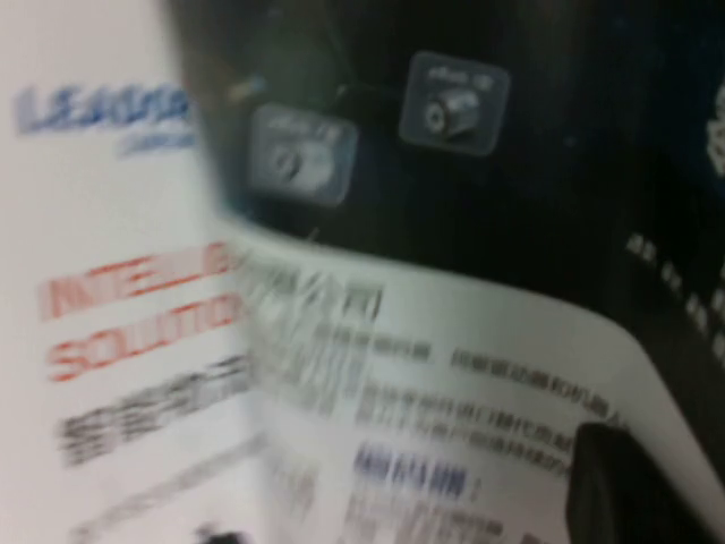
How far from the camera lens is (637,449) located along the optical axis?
0.101 meters

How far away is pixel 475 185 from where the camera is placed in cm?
11.7

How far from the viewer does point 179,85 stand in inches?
4.56

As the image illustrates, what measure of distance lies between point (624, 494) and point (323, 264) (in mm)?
61

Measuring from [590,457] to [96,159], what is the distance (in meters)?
0.090

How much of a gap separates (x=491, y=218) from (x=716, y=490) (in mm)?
53

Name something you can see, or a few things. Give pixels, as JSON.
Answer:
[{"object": "LEADOR brochure", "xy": [102, 260]}]

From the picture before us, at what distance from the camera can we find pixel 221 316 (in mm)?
132

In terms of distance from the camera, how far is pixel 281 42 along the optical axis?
11.3 cm

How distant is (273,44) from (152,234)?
0.126 ft

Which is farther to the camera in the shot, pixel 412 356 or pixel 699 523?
pixel 412 356

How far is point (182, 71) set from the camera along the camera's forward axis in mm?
115

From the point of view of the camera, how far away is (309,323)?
12.5 cm

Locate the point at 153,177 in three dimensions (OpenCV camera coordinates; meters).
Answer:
(-0.034, -0.018, 0.118)

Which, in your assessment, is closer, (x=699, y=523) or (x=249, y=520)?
(x=699, y=523)

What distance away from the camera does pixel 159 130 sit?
0.117 meters

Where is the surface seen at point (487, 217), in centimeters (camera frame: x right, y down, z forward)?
(2.3, -1.1, 11.8)
